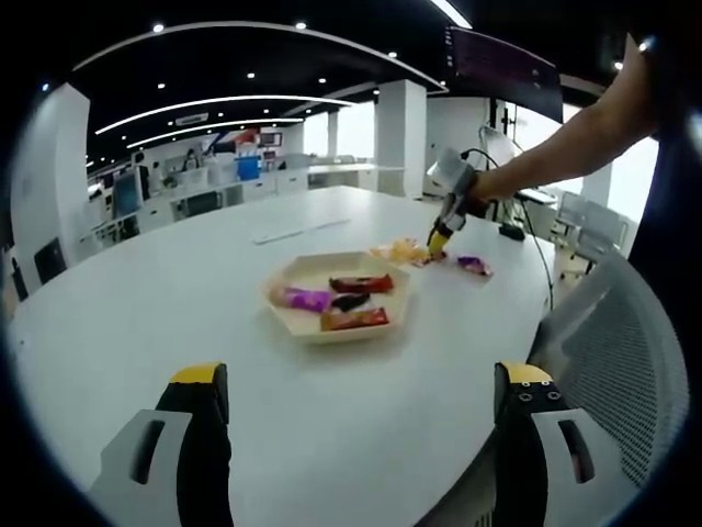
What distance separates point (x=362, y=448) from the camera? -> About 151 mm
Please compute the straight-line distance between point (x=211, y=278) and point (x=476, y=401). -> About 475 mm
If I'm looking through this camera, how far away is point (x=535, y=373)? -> About 80 mm
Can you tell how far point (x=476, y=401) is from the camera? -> About 185 mm
